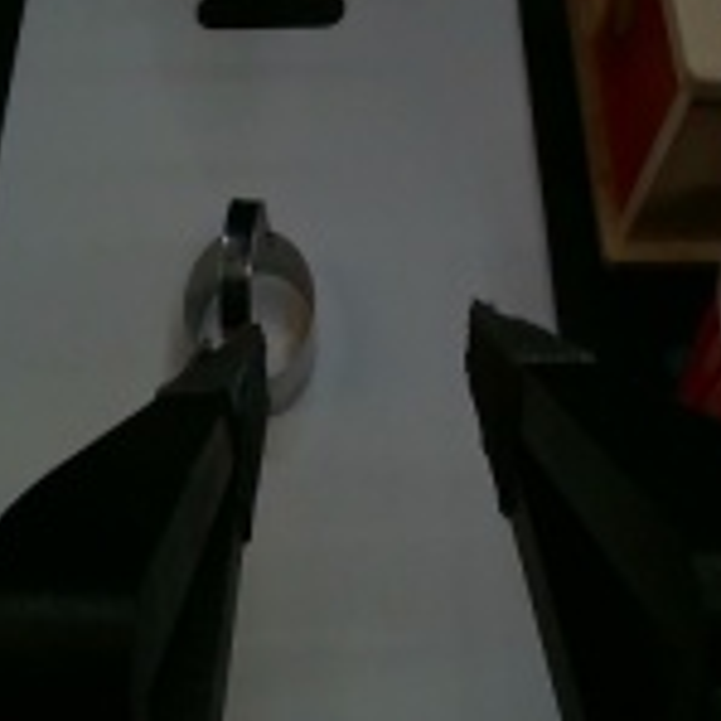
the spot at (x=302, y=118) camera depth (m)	0.381
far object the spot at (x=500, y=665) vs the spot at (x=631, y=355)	spot at (x=631, y=355)
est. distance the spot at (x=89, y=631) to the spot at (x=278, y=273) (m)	0.273
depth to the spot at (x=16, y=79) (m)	0.381
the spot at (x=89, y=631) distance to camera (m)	0.072
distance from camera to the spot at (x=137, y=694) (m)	0.073
